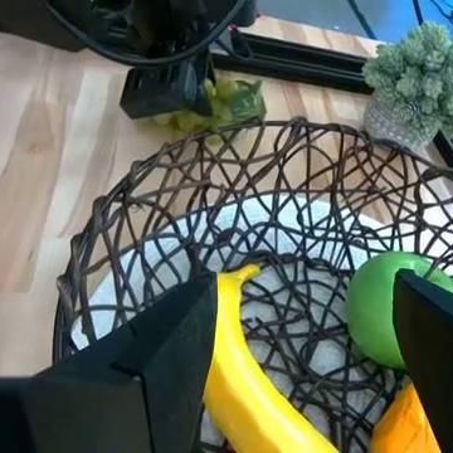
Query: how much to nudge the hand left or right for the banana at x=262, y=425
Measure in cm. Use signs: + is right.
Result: -1.7
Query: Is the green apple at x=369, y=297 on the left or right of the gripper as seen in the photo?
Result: right
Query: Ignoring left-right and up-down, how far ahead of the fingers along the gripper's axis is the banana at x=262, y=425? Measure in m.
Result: 0.072
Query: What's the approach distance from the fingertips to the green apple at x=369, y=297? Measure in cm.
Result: 14.8
